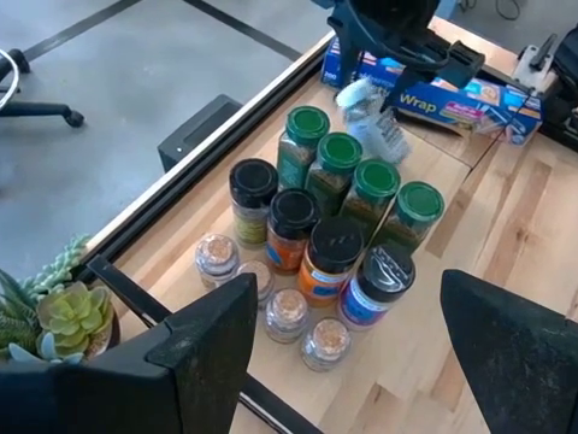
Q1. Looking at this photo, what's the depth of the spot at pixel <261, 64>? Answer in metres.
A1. Approximately 1.863 m.

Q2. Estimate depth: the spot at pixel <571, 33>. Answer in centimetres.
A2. Around 52.1 cm.

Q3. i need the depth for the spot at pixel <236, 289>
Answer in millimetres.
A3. Somewhere near 92 mm.

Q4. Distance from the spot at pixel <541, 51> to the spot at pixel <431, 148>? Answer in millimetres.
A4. 404 mm

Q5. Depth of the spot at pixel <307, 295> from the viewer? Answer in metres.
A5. Maybe 0.380 m.

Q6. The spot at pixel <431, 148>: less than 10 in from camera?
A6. No.

